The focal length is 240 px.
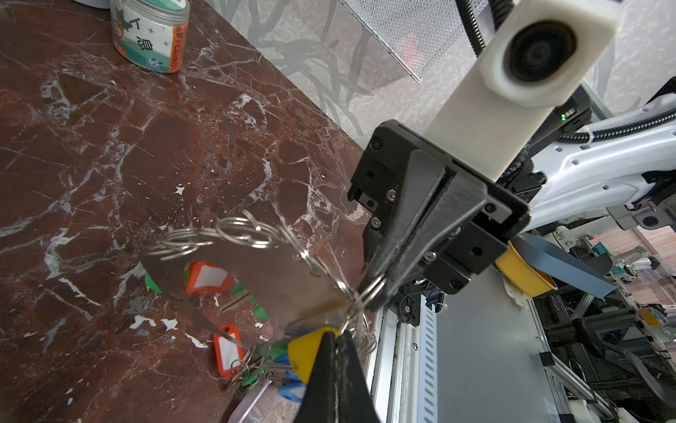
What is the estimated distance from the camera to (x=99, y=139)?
0.860 feet

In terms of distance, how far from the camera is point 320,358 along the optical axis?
0.254 feet

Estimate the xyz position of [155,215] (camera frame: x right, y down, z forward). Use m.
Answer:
(-0.196, 0.005, 0.256)

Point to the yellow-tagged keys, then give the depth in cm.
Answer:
[305,353], 10.1 cm

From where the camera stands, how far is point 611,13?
0.261 feet

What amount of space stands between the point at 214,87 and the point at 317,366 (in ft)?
1.526

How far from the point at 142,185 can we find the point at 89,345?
0.150 meters

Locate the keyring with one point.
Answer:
(246, 242)

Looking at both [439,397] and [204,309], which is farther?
[439,397]

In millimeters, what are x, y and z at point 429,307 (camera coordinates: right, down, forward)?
(176, 171, 448)

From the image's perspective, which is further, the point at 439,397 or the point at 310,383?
the point at 439,397

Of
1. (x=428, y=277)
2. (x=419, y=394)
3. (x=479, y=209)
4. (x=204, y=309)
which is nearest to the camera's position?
(x=479, y=209)

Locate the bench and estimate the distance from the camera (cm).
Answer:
(109, 165), 25.5 cm

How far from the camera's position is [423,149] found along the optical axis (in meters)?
0.139

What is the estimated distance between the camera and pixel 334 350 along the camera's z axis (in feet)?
0.267

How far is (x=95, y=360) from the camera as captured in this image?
0.181m

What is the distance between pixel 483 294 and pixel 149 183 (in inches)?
27.44

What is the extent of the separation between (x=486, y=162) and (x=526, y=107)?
36 mm

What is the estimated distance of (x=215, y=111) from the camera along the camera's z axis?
0.384 meters

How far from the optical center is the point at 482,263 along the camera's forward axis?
0.507ft
